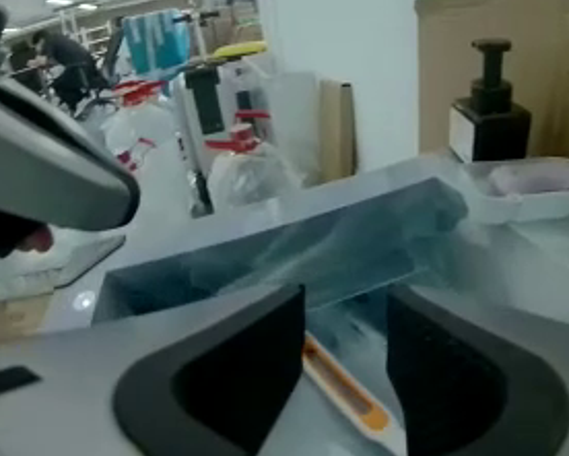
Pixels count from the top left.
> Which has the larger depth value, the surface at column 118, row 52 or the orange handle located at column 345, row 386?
surface at column 118, row 52
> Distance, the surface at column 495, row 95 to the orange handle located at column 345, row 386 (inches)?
12.1
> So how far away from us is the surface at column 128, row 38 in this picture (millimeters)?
1818
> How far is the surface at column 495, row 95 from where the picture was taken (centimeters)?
24.0
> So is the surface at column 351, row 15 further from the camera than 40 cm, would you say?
Yes.
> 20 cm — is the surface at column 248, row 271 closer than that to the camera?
No.
